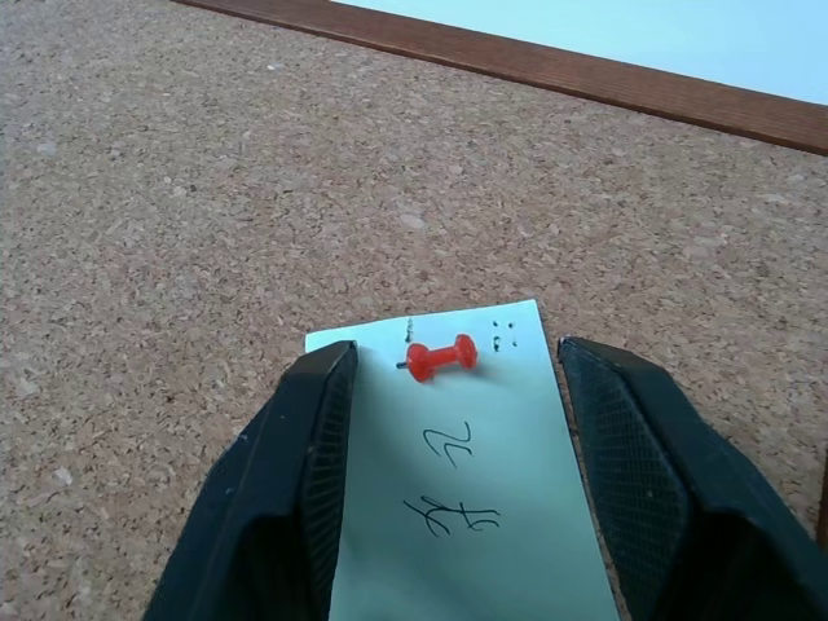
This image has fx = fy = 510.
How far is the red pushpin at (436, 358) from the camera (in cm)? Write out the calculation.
Real size ≈ 1.5 cm
Opposite edges: (405, 365), (476, 351)
Apparent size = √((476 - 405)² + (365 - 351)²) = 72 px
Depth = focal length × real size / apparent size = 510 × 1.5 / 72 = 10.6 cm
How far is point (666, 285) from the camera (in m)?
0.11
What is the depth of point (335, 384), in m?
0.09
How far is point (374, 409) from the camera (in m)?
0.10
